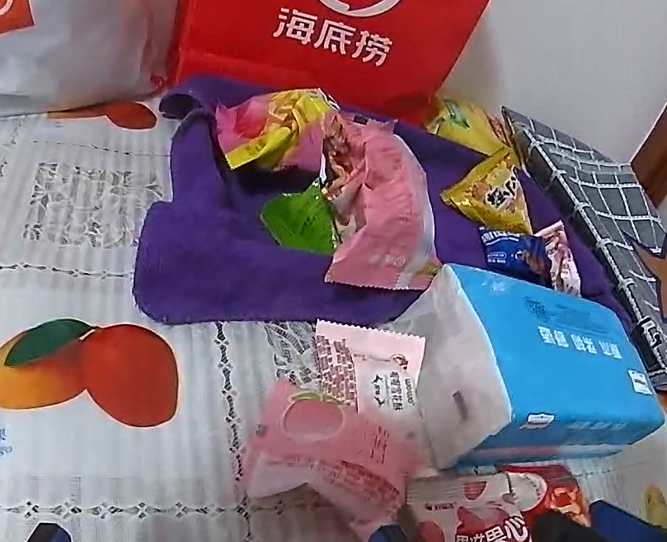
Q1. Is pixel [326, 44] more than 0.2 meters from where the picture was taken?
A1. yes

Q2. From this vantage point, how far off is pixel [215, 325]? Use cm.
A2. 23.2 centimeters

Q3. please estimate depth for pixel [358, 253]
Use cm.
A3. 21.9 centimeters

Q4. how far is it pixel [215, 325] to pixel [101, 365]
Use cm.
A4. 5.8 centimeters

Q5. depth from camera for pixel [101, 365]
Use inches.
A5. 7.5 inches

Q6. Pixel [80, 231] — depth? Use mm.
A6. 243 millimeters

